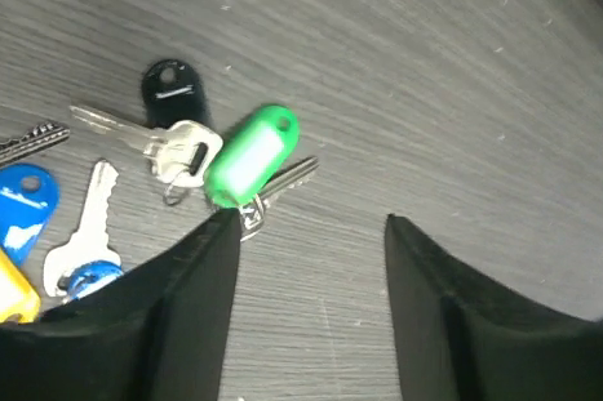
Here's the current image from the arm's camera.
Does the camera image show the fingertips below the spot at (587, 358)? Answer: No.
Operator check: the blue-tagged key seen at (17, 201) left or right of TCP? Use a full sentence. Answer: To bring the tool in line with the blue-tagged key seen at (17, 201), nudge it left.
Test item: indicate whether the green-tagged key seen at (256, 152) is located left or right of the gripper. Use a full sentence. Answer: Aligning the TCP with the green-tagged key seen at (256, 152) requires a shift to the left.
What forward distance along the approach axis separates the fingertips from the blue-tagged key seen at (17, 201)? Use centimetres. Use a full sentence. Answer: Depth-wise, along the approach, the blue-tagged key seen at (17, 201) lies in front of the fingers by 1.3 cm.
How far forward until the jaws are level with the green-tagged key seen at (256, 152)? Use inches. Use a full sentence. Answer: The forward distance from the fingertips along the gripper's axis to the green-tagged key seen at (256, 152) is 2.0 in.
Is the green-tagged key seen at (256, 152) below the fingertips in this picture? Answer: No.
